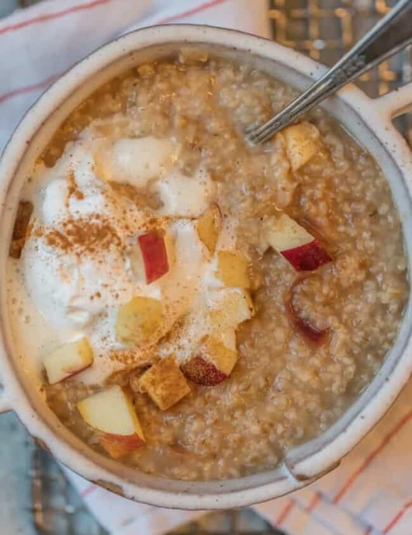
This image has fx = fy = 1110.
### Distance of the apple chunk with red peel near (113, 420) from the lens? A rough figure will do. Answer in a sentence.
The camera sees the apple chunk with red peel near (113, 420) at a depth of 12 in.

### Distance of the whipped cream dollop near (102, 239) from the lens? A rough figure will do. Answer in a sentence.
The camera sees the whipped cream dollop near (102, 239) at a depth of 12 in.

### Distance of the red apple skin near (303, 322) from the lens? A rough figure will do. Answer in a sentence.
The camera sees the red apple skin near (303, 322) at a depth of 12 in.

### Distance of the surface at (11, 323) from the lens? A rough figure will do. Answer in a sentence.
The camera sees the surface at (11, 323) at a depth of 12 in.

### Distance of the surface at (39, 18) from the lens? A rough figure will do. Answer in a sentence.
The camera sees the surface at (39, 18) at a depth of 13 in.

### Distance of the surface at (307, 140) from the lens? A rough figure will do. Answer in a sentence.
The camera sees the surface at (307, 140) at a depth of 12 in.

